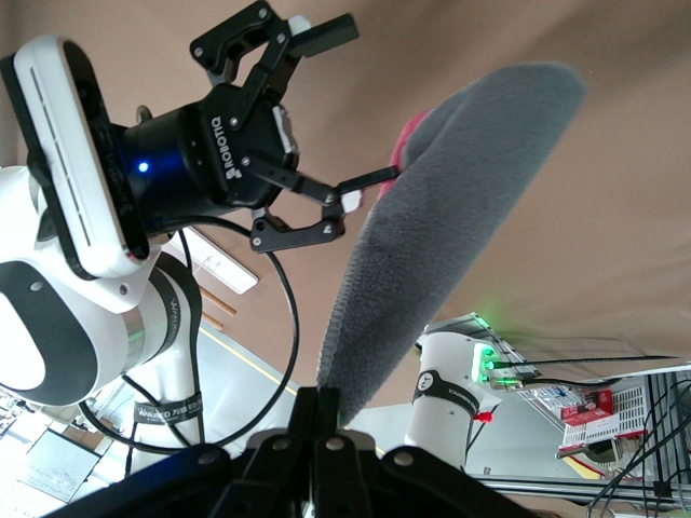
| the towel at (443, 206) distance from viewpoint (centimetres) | 18.7 |
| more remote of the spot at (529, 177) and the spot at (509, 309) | spot at (509, 309) |
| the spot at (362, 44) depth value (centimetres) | 50.7 |
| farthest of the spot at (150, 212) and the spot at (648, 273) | spot at (648, 273) |
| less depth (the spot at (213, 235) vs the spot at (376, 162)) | spot at (376, 162) |
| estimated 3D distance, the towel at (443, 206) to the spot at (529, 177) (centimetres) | 5.2 |
